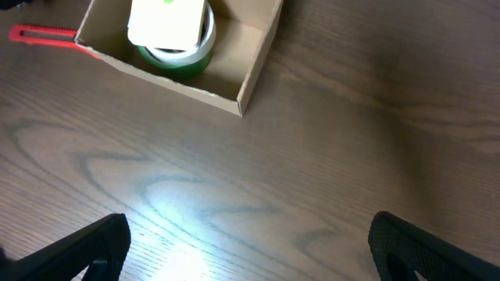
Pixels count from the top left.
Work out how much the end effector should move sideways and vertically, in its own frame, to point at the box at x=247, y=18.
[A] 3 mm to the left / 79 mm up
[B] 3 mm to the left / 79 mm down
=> A
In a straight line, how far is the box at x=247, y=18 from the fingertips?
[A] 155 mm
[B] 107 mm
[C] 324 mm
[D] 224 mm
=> C
